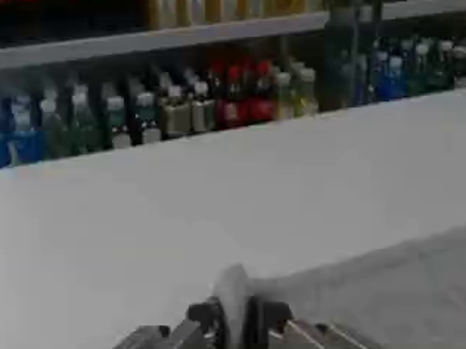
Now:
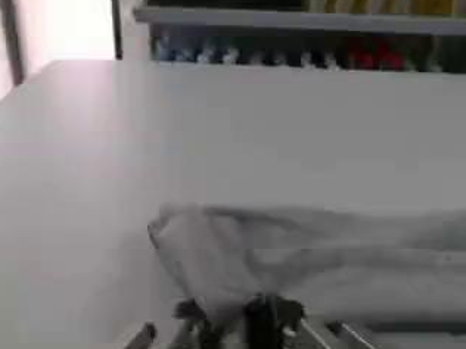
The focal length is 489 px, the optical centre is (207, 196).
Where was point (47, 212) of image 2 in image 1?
out of view
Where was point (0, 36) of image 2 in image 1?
out of view
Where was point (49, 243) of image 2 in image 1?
out of view
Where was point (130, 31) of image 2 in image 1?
out of view
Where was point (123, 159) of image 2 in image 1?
out of view
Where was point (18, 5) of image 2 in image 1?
out of view
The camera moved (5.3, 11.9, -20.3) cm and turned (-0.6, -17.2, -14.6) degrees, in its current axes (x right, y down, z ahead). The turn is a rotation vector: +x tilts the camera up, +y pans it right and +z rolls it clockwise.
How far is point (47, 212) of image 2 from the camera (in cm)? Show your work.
In image 1: out of view, so can't triangulate
Depth ≈ 31.0 cm
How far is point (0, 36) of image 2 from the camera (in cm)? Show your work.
In image 1: out of view, so can't triangulate
Depth ≈ 201.9 cm
